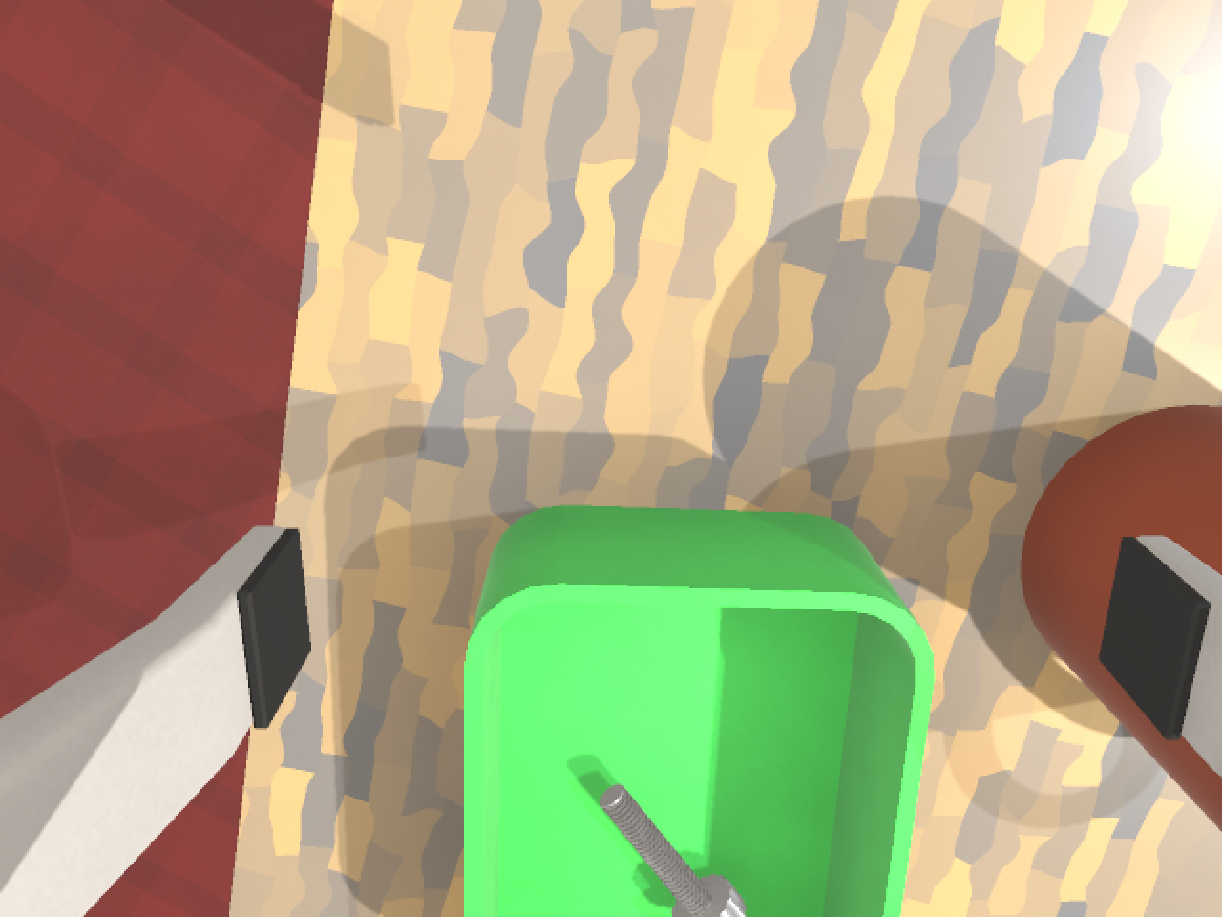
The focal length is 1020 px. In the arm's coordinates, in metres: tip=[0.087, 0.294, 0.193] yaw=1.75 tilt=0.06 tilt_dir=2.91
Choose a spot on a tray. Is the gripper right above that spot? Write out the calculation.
Tray: pixel (690, 713)
Going straight down, the gripper lands at: (647, 364)
Offset right in the picture: about 0.012 m
Offset up in the picture: about -0.092 m
Picture right, in the arm's axes = (cos(yaw), sin(yaw)) = (cos(1.75), sin(1.75)) = (-0.178, 0.984)
Picture up, in the arm's axes = (-sin(yaw), cos(yaw)) = (-0.984, -0.178)
Move = offset right * picture right + offset up * picture up = 0.012 * (-0.178, 0.984) + (-0.092) * (-0.984, -0.178) = (0.088, 0.028) m
Goal = tip + move = (0.087, 0.294) + (0.088, 0.028) = (0.175, 0.322) m
Distance to move = sqrt(0.088^2 + 0.028^2) = 0.092 m
Lined up (within 0.02 m)? 0.092 >= 0.02, so no
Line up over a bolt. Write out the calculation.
Bolt: pixel (671, 862)
Going straight down, the gripper lands at: (647, 364)
Offset right in the picture: about 0.008 m
Offset up in the picture: about -0.126 m
Picture right, in the arm's axes = (cos(yaw), sin(yaw)) = (cos(1.75), sin(1.75)) = (-0.178, 0.984)
Picture up, in the arm's axes = (-sin(yaw), cos(yaw)) = (-0.984, -0.178)
Move = offset right * picture right + offset up * picture up = 0.008 * (-0.178, 0.984) + (-0.126) * (-0.984, -0.178) = (0.123, 0.030) m
Goal = tip + move = (0.087, 0.294) + (0.123, 0.030) = (0.210, 0.324) m
Distance to move = sqrt(0.123^2 + 0.030^2) = 0.127 m
Lined up before the move (within 0.02 m)? 0.127 >= 0.02, so no
